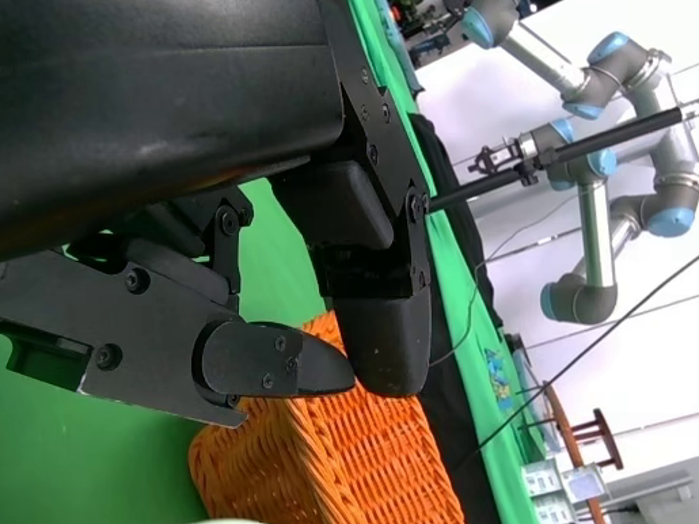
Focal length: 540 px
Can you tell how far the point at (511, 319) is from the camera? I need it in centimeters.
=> roughly 195.7 cm
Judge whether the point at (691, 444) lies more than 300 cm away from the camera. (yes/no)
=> no
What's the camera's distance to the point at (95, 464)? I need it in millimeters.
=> roughly 215 mm
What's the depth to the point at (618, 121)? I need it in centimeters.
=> roughly 159.9 cm
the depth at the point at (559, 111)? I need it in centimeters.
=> roughly 185.4 cm
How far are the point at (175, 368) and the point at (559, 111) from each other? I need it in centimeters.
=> roughly 198.7 cm
